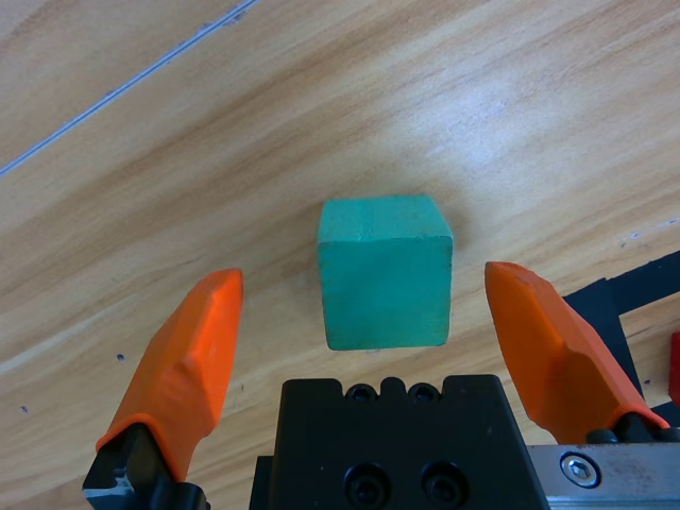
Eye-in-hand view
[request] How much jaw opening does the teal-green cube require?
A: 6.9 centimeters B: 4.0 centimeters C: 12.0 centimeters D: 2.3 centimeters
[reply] B
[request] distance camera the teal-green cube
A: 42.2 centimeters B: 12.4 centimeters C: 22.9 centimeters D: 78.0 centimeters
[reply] B
